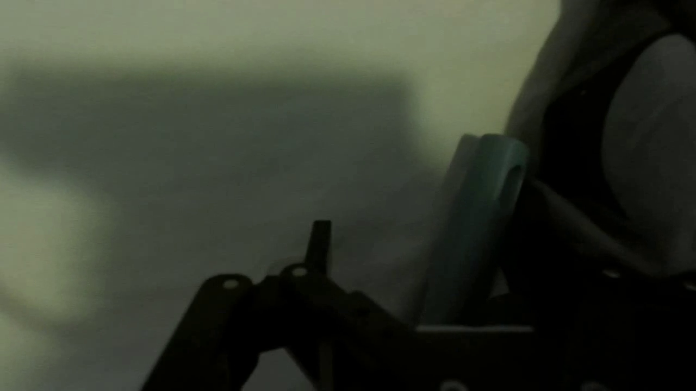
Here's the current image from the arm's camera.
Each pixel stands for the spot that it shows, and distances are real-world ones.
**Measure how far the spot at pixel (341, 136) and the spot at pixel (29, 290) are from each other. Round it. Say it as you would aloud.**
Fourteen centimetres

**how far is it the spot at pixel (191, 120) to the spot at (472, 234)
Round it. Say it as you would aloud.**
Twelve centimetres

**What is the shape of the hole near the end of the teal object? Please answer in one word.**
Oval

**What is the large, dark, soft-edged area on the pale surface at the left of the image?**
It is a shadow cast on the pale surface.

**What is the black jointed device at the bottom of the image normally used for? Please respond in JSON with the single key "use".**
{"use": "gripping and holding objects"}

